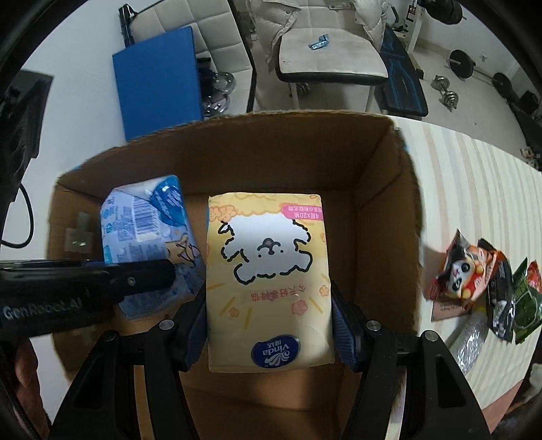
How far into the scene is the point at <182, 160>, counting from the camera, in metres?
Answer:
0.148 metres.
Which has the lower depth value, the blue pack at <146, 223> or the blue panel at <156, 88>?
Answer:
The blue pack.
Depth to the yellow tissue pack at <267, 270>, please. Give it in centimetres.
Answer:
9.1 centimetres.
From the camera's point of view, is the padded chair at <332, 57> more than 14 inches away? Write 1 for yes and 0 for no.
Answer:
1
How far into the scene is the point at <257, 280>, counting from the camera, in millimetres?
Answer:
90 millimetres.
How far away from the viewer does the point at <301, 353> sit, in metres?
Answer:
0.080 metres.
